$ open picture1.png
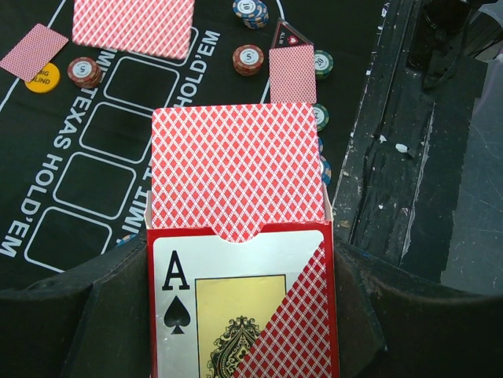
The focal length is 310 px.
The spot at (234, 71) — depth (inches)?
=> 18 inches
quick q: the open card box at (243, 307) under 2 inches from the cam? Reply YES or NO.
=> NO
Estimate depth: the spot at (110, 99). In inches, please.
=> 17 inches
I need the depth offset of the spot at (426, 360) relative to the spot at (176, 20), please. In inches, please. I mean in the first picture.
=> -5 inches
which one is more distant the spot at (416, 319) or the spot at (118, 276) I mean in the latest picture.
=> The spot at (118, 276)
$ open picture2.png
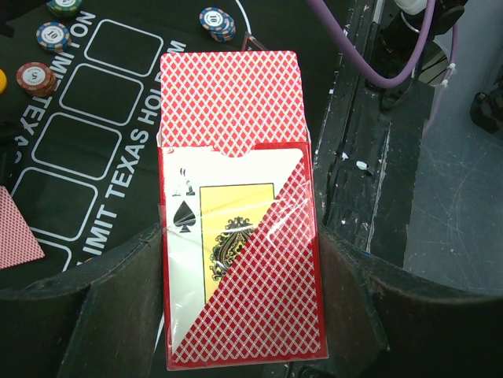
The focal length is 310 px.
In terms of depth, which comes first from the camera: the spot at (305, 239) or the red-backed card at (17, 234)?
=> The spot at (305, 239)
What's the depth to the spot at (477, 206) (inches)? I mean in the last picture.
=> 18 inches
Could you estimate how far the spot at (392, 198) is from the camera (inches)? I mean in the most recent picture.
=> 17 inches
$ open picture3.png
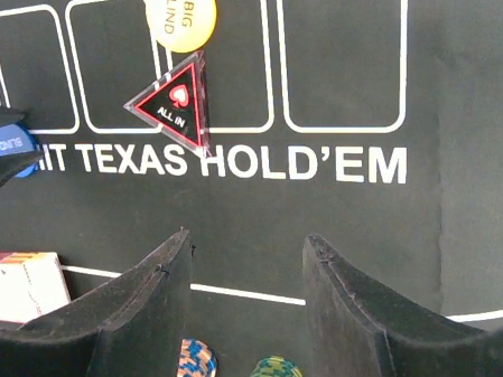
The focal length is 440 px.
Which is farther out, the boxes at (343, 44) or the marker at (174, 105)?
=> The marker
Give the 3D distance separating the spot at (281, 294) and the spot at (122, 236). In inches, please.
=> 5 inches
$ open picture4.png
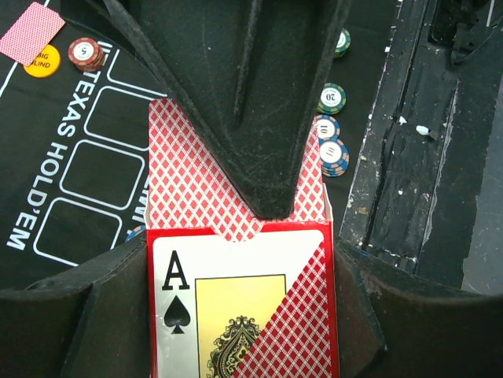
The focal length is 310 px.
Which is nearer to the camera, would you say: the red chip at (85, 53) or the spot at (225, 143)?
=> The spot at (225, 143)
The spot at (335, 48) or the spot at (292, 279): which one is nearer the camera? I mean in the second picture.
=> The spot at (292, 279)
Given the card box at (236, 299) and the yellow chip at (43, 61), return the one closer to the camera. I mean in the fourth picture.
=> The card box
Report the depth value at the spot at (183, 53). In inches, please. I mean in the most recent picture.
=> 3 inches
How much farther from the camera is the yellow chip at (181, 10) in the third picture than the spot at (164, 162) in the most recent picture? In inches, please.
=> 6 inches
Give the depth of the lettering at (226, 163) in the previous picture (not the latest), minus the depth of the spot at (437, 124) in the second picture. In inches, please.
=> -7 inches
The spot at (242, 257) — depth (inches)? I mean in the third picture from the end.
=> 5 inches
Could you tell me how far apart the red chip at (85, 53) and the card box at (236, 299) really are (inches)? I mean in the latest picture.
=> 17 inches
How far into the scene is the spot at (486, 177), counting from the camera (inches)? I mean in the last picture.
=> 15 inches
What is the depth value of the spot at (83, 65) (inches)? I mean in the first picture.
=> 17 inches
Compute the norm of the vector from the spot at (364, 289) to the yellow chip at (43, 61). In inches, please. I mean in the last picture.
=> 19 inches
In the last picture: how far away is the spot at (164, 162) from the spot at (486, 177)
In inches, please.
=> 17 inches
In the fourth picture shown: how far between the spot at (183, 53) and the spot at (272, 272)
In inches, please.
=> 3 inches
